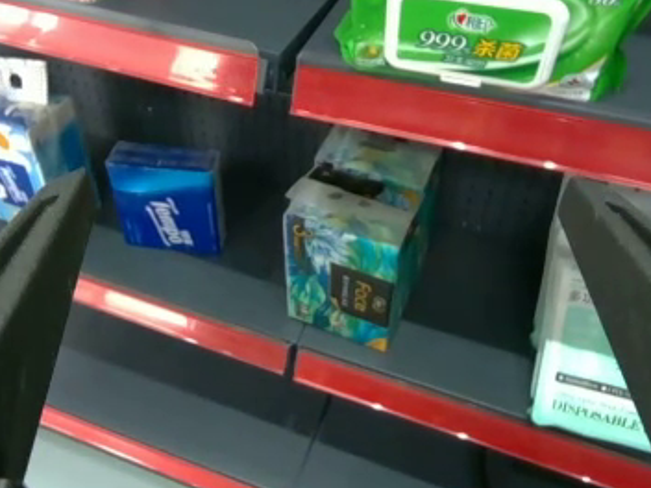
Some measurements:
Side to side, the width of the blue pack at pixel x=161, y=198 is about 14.9 centimeters.
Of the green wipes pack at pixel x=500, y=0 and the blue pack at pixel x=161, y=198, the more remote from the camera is the blue pack.
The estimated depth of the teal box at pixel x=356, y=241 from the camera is 63.6 centimeters.
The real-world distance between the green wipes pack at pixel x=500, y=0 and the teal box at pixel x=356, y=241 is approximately 30.5 centimeters.
